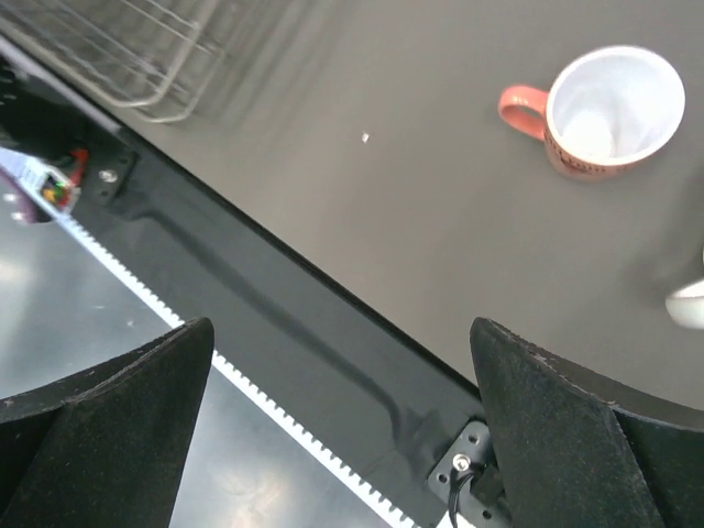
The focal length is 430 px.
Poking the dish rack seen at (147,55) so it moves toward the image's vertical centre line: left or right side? left
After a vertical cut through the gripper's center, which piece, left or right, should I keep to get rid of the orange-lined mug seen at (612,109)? left
